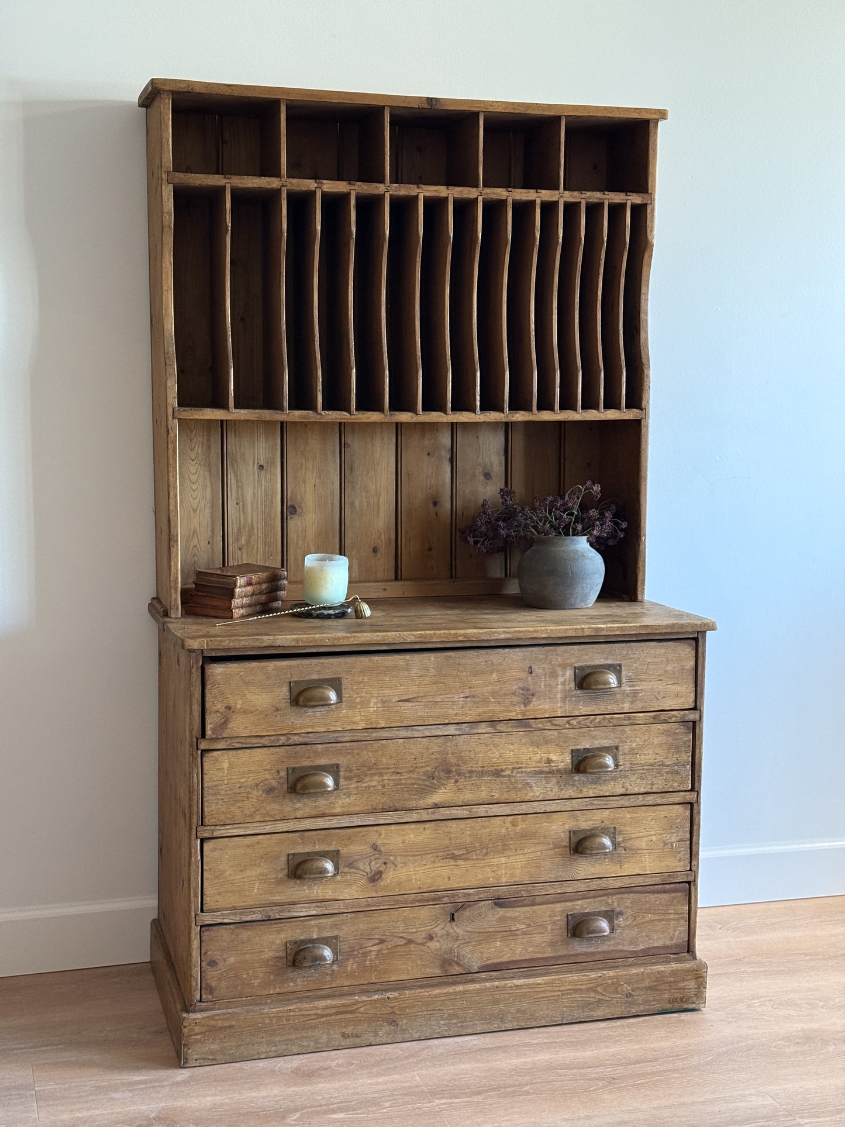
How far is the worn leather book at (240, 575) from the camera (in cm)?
251.6
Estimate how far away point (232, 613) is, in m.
2.508
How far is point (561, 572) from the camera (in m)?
2.631
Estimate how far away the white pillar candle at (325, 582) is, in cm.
254.3
